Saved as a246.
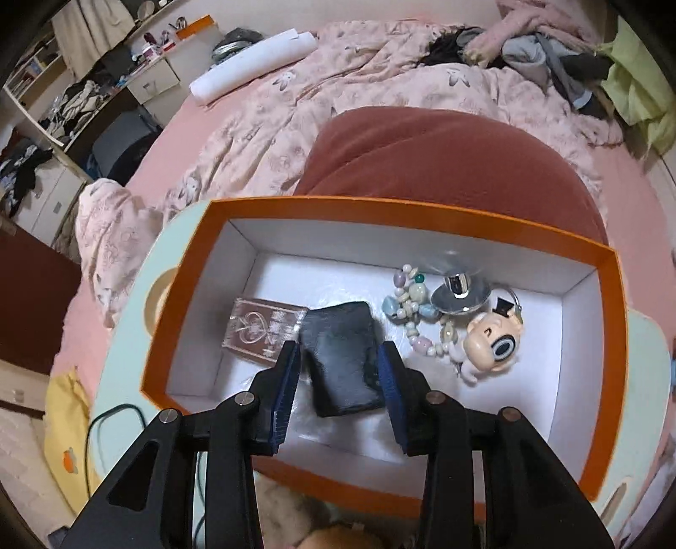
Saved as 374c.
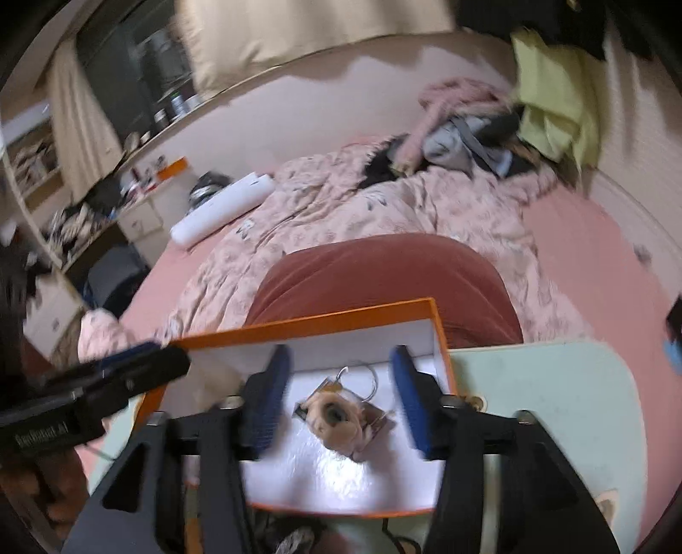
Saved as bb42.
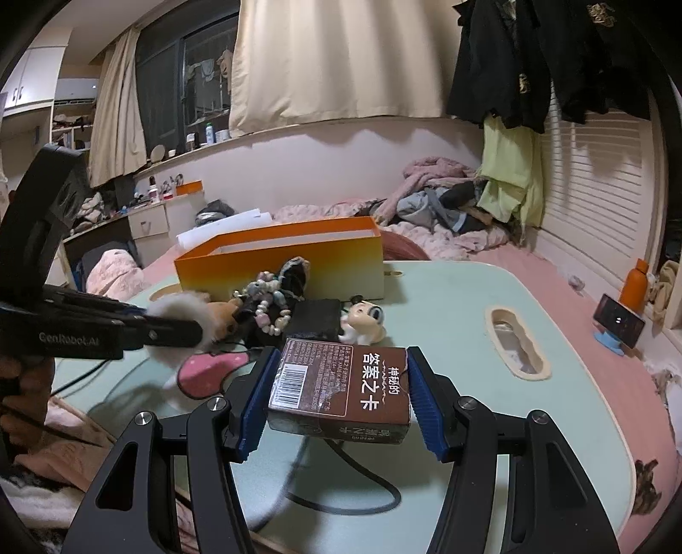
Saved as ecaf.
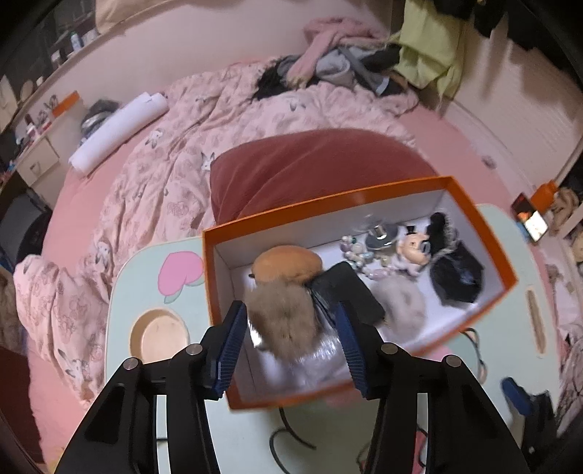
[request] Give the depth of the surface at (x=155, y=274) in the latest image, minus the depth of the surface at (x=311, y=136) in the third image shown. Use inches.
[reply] -44.2
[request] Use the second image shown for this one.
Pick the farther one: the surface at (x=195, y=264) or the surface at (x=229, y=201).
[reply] surface at (x=229, y=201)
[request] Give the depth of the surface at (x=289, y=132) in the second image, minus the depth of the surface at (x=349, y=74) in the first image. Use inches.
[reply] 24.7
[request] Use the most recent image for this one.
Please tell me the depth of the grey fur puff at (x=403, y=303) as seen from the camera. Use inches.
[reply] 6.0
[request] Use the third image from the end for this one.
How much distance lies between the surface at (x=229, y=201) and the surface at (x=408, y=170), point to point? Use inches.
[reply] 29.3
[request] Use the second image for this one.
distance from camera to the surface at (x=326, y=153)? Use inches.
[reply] 46.9
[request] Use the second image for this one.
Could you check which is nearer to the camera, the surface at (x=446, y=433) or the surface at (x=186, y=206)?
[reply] surface at (x=446, y=433)
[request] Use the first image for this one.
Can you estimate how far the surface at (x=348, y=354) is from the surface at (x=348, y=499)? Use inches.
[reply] 2.9
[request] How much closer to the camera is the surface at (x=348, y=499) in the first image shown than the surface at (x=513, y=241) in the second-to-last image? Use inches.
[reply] 34.7
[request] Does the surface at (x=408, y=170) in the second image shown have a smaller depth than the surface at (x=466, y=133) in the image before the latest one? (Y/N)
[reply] Y
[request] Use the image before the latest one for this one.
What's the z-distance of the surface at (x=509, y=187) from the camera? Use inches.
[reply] 33.6
